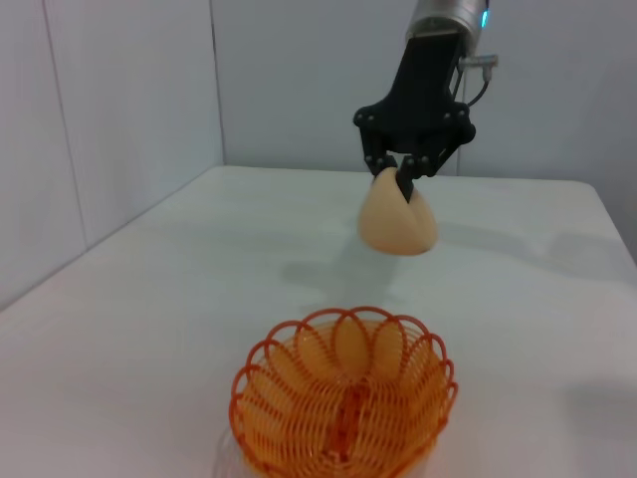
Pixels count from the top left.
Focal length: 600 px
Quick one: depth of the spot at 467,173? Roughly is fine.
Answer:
0.95 m.
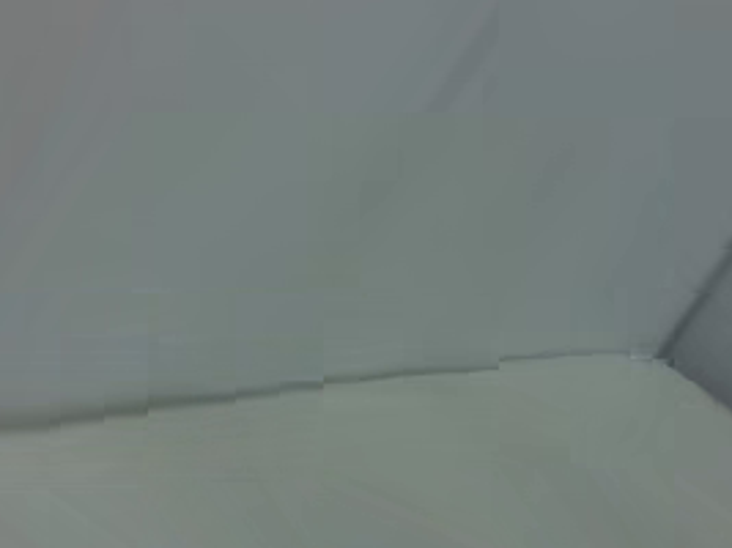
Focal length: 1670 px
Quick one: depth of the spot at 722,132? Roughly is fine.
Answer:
0.82 m.
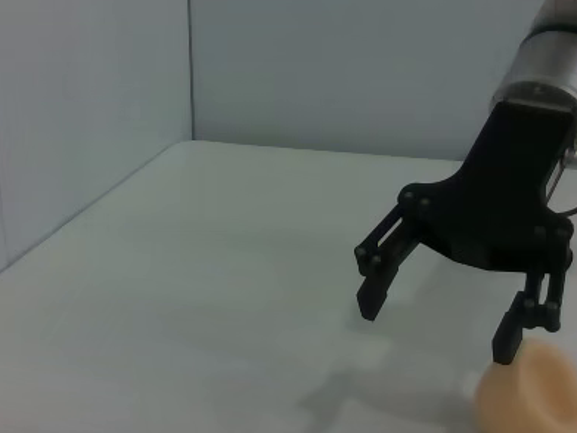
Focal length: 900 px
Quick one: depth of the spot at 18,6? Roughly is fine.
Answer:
0.64 m.
